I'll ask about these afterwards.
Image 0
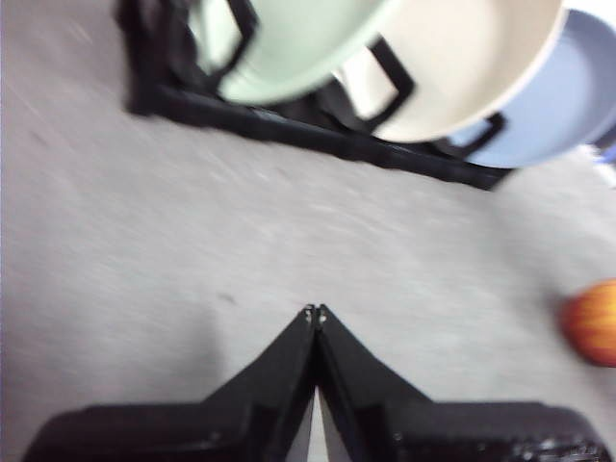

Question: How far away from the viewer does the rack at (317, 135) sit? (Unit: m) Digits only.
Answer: 0.341

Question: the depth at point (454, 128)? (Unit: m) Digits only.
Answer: 0.327

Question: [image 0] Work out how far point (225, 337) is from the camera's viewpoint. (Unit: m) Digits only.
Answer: 0.206

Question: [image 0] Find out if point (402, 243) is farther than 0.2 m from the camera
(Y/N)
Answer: Y

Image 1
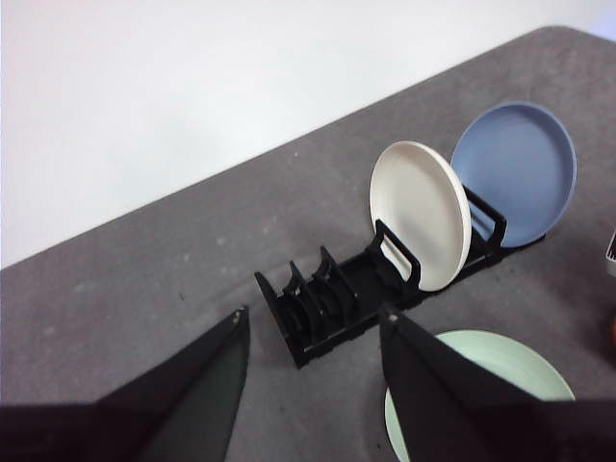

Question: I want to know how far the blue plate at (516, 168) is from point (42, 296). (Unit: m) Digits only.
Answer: 0.794

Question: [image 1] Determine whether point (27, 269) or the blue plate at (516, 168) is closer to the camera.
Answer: blue plate at (516, 168)

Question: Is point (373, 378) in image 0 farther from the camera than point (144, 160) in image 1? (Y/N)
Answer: N

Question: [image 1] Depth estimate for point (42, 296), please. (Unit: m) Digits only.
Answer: 0.761

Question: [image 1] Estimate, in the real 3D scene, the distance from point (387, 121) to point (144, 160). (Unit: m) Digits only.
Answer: 0.496

